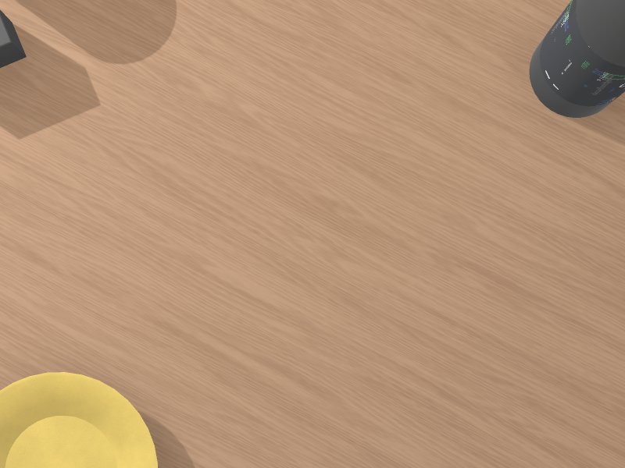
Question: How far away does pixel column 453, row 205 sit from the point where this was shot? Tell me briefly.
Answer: It's roughly 82.2 cm from the lens.

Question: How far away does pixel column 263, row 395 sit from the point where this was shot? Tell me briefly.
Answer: It's roughly 80.5 cm from the lens.

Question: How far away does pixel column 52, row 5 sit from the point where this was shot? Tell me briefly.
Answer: It's roughly 84.2 cm from the lens.

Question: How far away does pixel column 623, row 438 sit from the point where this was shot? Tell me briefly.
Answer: It's roughly 80.1 cm from the lens.

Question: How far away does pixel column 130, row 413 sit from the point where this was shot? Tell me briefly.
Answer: It's roughly 78.5 cm from the lens.

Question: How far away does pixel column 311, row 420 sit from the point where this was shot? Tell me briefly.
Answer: It's roughly 80.3 cm from the lens.

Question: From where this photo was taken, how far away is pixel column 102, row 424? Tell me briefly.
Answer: It's roughly 79.6 cm from the lens.

